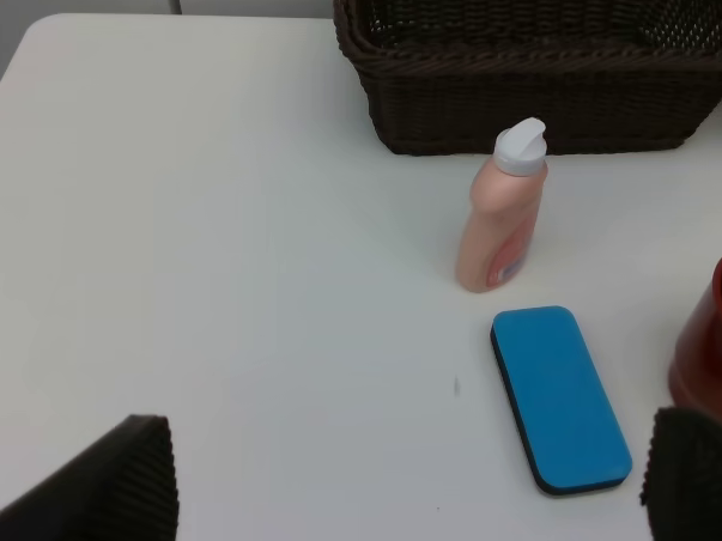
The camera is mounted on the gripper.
### Would the gripper still be short of the eraser at (559, 399) after advancing 7.1in in the direction it points? True or false?
True

### distance left right from fingers to the eraser at (559, 399)? I need it in inches. Round it.
4in to the right

